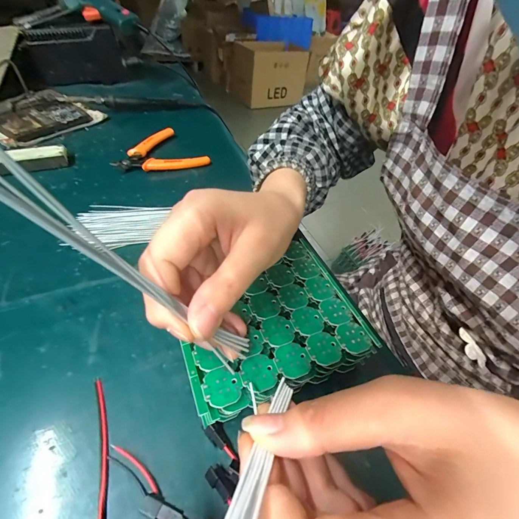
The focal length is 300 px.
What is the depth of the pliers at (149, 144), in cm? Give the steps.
Edges: (110, 164), (209, 157)
Real size across the view: about 14.1 cm
Size in the image = sqrt((209 - 110)^2 + (164 - 157)^2) = 99 px
Distance from the camera = focal length * real size / size in the image = 300 * 14.1 / 99 = 42.7 cm
